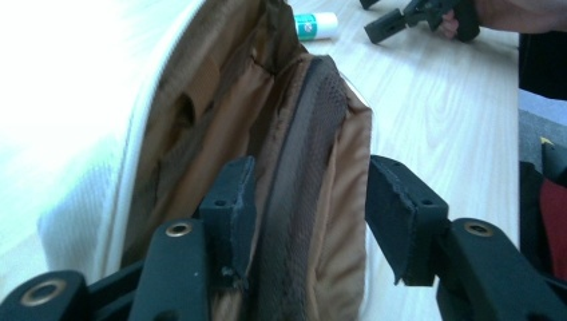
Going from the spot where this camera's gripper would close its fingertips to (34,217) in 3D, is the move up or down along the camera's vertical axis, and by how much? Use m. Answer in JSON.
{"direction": "down", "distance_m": 0.026}

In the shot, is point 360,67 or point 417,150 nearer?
point 417,150

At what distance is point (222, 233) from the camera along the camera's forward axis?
0.072 m

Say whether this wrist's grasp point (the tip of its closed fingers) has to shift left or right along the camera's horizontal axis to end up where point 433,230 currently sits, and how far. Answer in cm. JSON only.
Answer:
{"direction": "right", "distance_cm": 2.7}

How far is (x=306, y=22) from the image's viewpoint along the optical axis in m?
0.312

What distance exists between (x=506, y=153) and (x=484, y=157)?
0.083ft

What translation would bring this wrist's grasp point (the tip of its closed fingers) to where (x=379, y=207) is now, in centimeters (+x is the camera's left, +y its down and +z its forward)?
(-2.0, 0.7, -2.4)

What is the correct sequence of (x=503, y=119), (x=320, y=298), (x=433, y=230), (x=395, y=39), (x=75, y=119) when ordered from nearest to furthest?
(x=433, y=230), (x=320, y=298), (x=75, y=119), (x=503, y=119), (x=395, y=39)

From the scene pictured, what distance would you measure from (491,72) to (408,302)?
304 millimetres

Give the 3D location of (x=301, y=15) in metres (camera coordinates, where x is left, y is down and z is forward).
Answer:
(-0.019, -0.159, 0.316)

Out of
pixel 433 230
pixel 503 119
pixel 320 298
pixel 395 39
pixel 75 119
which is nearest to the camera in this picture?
pixel 433 230

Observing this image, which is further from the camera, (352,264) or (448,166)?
(448,166)

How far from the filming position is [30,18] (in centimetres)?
28.7

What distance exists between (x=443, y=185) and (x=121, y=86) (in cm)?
27.7

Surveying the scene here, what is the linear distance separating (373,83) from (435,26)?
10.4cm

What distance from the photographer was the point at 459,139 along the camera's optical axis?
0.260 m

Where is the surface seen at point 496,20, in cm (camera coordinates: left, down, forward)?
(-24.6, -16.1, 33.2)

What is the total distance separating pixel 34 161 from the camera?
193mm

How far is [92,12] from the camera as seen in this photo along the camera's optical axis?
0.304m

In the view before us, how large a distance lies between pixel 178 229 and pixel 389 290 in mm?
145

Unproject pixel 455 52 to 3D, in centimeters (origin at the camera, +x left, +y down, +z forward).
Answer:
(-21.1, -13.3, 35.4)

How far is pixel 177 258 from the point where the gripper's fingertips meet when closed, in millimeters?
64

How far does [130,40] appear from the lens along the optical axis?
28.4 cm

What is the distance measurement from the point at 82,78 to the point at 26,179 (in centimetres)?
10.3

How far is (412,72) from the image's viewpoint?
1.033 feet

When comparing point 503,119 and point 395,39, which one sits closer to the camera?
point 503,119

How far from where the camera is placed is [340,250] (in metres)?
0.169
